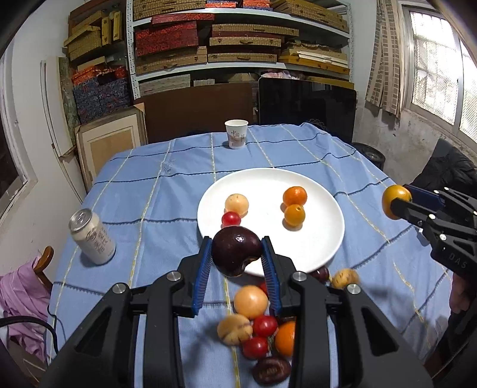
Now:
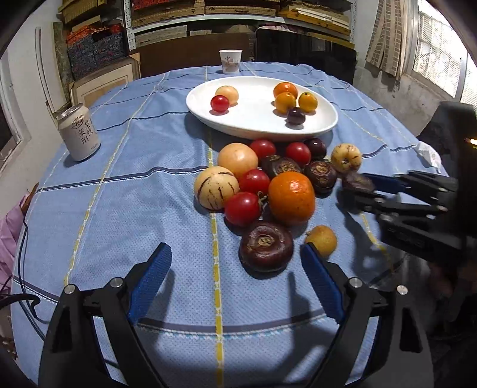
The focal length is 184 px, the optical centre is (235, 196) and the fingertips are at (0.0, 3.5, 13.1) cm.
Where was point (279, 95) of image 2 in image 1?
[289, 207]
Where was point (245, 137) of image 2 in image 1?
[257, 275]
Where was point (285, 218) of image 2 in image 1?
[285, 356]
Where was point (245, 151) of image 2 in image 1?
[257, 295]
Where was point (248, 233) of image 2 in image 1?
[260, 366]
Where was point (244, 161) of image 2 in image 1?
[257, 306]
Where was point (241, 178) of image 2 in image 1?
[255, 323]
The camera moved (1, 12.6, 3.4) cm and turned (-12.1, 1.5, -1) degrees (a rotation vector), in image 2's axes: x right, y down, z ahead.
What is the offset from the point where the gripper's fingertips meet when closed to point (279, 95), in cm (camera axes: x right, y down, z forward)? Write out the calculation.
In image 1: (289, 207)
Lens distortion: too large to triangulate
Estimated depth ≈ 26.3 cm
Right of the camera ≈ 7.1 cm
Down from the camera ≈ -16.7 cm
From the fingertips = (right, down, depth) − fingertips = (7.1, -16.7, 26.3) − (0.0, 3.5, 13.1) = (7.1, -20.2, 13.2) cm
Between the fingers? no
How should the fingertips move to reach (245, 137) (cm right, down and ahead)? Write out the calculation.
In image 1: (257, 275)
Lens distortion: too large to triangulate
Estimated depth ≈ 21.6 cm
Right of the camera ≈ 1.1 cm
Down from the camera ≈ -7.3 cm
From the fingertips = (right, down, depth) − fingertips = (1.1, -7.3, 21.6) − (0.0, 3.5, 13.1) = (1.1, -10.8, 8.5) cm
Between the fingers? no
